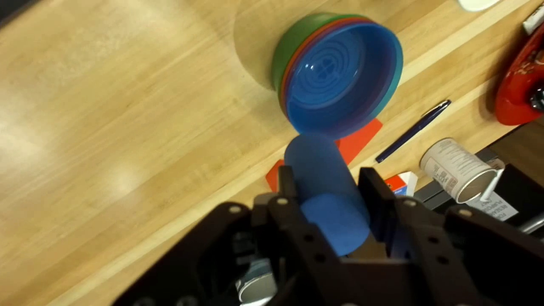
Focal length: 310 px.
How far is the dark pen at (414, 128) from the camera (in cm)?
45.9
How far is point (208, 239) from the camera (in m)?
0.100
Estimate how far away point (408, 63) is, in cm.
39.7
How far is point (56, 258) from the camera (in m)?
0.372
